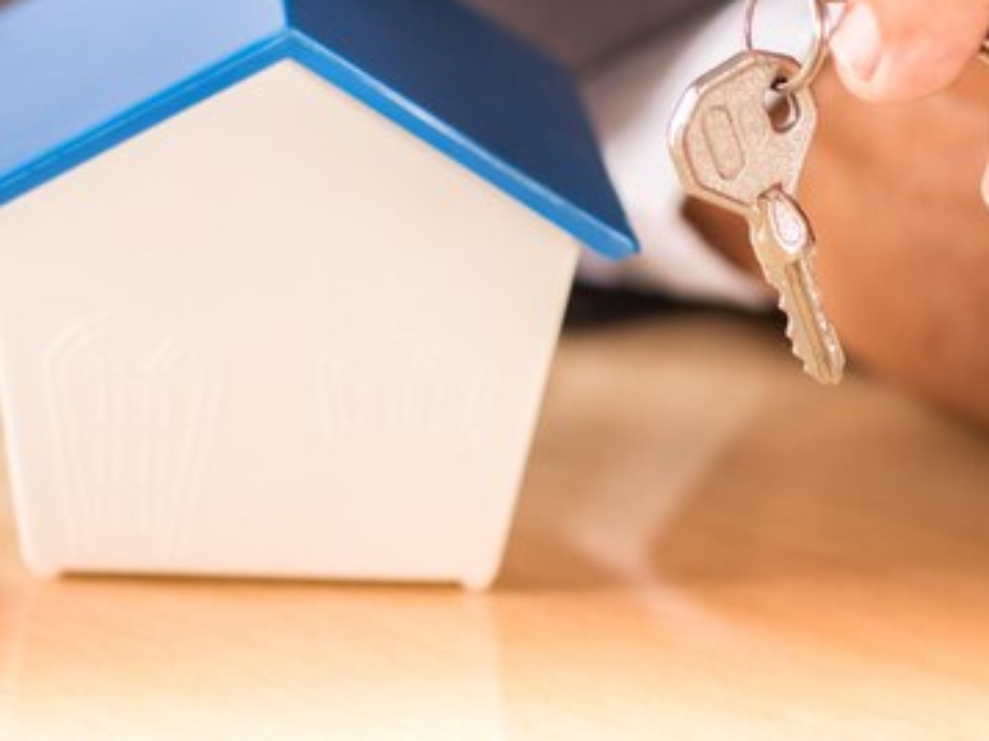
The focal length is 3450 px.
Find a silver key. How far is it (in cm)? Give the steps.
Location: (761, 183)
Edges: (719, 64), (827, 382)
Apparent span = sqrt((827 - 719)^2 + (382 - 64)^2) = 336 px
Actual span: about 4.7 cm
Depth = focal length * actual span / apparent span = 3450 * 4.7 / 336 = 48.3 cm
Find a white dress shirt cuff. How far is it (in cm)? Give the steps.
Location: (653, 172)
Edges: (656, 40), (669, 294)
Apparent span = sqrt((669 - 656)^2 + (294 - 40)^2) = 254 px
Actual span: about 4.8 cm
Depth = focal length * actual span / apparent span = 3450 * 4.8 / 254 = 65.2 cm
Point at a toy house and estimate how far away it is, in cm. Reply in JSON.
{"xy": [266, 250], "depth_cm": 49.4}
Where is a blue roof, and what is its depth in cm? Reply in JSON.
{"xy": [238, 31], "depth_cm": 48.9}
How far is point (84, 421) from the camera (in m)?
0.50
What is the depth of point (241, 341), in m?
0.50
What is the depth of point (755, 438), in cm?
60.0
